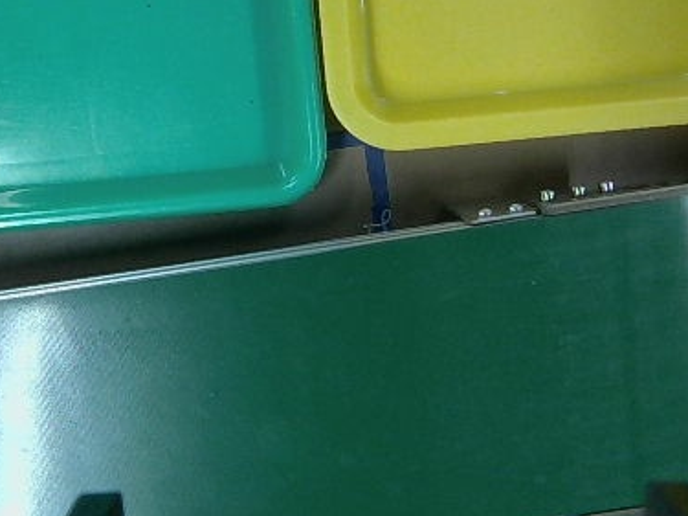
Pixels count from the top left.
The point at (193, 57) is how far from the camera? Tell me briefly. 44.9 centimetres, roughly.
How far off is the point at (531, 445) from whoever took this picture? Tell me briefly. 42.3 centimetres.
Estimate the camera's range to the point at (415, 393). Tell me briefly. 41.7 centimetres.
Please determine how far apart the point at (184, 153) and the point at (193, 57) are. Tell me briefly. Around 5.2 centimetres.
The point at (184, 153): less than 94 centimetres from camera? yes
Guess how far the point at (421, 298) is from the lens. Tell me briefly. That's 40.9 centimetres.
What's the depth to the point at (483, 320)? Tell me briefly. I'd estimate 41.2 centimetres.
